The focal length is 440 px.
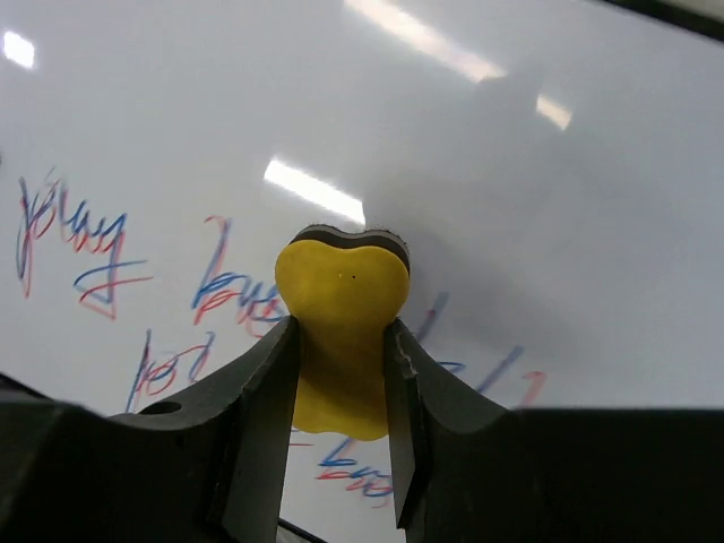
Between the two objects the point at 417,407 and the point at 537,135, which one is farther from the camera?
the point at 537,135

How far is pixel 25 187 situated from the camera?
0.23m

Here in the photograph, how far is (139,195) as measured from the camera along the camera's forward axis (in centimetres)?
21.7

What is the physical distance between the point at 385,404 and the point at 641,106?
15.0 cm

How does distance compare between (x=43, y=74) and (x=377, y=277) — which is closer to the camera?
(x=377, y=277)

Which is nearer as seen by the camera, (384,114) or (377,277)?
(377,277)

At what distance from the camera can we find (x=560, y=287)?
0.20 m

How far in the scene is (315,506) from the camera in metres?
0.30

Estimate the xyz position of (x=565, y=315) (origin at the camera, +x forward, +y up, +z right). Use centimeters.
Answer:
(20.6, -1.7, 9.5)

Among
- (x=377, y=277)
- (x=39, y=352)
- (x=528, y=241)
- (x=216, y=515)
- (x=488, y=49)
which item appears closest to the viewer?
(x=216, y=515)

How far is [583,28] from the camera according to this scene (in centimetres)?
15.9

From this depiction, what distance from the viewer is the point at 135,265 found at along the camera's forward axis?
233mm

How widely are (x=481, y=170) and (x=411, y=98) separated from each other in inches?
1.62

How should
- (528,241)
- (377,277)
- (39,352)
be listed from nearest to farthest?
(377,277)
(528,241)
(39,352)

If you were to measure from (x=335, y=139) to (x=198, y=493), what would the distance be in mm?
154

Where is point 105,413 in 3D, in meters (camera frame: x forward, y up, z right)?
(0.284, -0.088, -0.166)

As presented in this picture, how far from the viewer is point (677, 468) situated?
31mm

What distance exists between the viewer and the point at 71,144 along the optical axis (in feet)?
0.71

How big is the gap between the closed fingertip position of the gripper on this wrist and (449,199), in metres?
0.08

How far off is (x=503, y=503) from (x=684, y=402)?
0.650 ft

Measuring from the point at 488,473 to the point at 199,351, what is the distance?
22.5 centimetres

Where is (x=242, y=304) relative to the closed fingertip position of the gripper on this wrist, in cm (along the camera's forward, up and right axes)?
(7.7, 0.3, -5.5)

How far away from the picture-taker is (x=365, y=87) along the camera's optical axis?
0.18m

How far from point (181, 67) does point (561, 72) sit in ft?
0.51

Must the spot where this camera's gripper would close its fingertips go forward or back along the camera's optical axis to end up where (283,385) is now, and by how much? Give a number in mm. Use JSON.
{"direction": "back", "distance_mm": 30}

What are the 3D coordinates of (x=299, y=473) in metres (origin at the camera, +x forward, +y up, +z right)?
(0.289, -0.128, -0.041)

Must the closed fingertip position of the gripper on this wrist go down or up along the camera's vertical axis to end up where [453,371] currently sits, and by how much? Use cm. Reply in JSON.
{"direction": "down", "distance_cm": 3.3}
